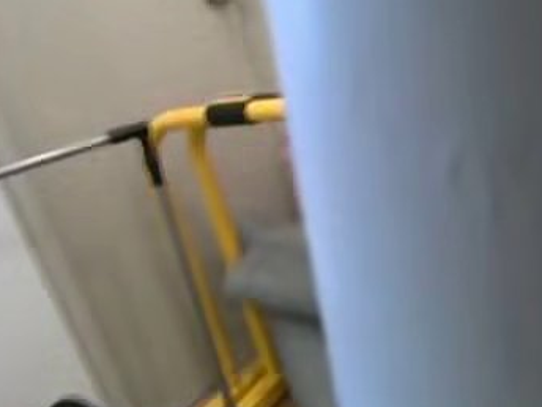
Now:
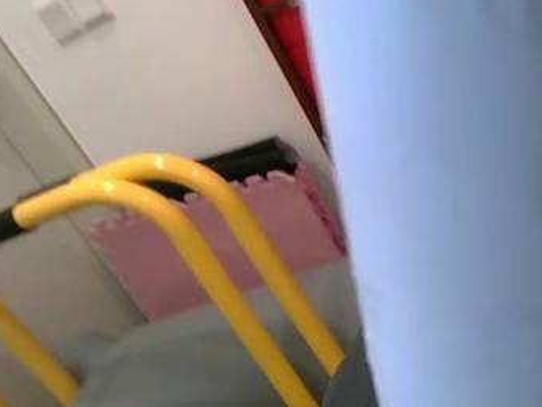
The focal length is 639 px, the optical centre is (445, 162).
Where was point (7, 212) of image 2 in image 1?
[241, 103]
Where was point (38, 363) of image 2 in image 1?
[221, 224]
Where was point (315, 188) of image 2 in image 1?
hidden
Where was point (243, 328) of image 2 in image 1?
hidden
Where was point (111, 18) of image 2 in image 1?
out of view
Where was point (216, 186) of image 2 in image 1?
hidden
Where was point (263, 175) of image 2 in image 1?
hidden
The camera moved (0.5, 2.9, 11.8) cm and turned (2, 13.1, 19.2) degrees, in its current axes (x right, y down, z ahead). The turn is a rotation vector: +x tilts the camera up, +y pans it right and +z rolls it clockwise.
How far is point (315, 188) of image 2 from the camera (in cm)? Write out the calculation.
In image 1: hidden, so can't triangulate
Estimated depth ≈ 109.7 cm
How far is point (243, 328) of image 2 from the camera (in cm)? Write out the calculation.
In image 1: hidden, so can't triangulate
Estimated depth ≈ 87.7 cm
